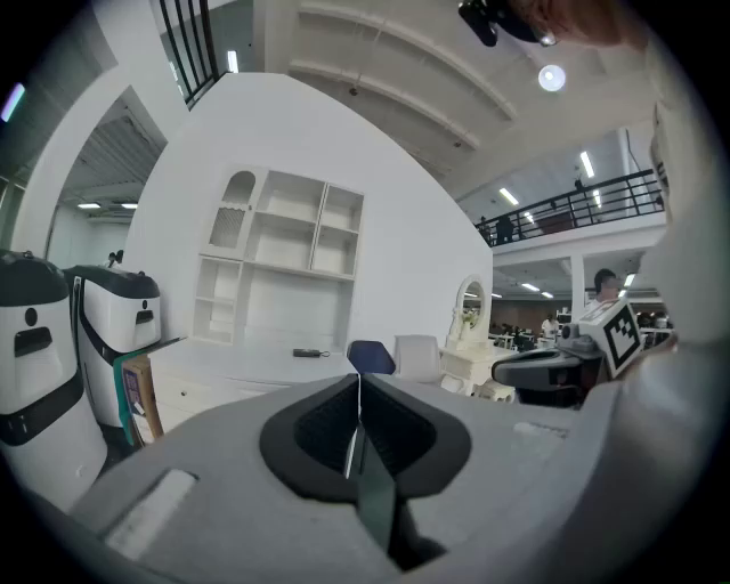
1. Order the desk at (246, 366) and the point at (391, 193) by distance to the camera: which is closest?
desk at (246, 366)
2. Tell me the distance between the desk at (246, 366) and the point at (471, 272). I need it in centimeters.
227.3
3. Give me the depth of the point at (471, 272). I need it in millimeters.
1862
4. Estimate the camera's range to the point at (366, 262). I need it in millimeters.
1393
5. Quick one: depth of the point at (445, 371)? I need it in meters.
1.466
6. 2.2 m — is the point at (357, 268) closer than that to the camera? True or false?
true
